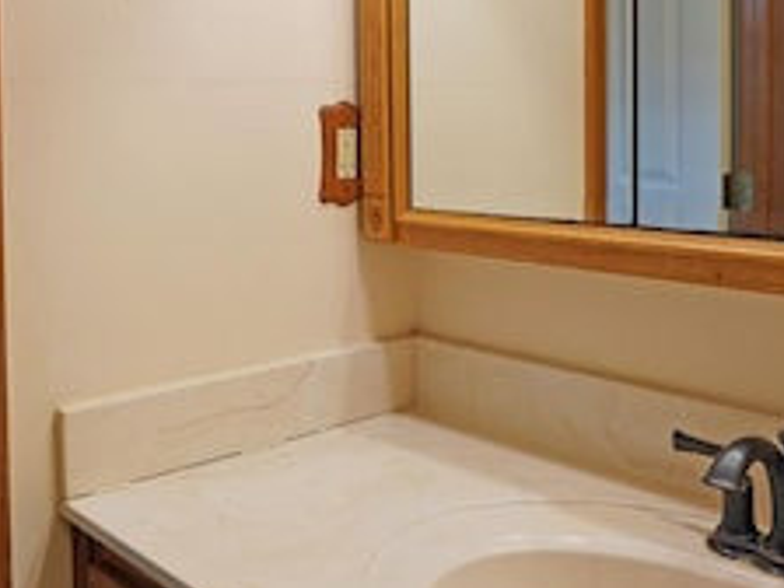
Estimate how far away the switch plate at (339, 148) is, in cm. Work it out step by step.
Edge pixels: (339, 101), (339, 207)
True span ≈ 14.0 cm
Span in pixels = 207 - 101 = 106 px
Focal length ≈ 990 px
Depth = focal length · true span / span in pixels = 990 · 14.0 / 106 = 130.8 cm
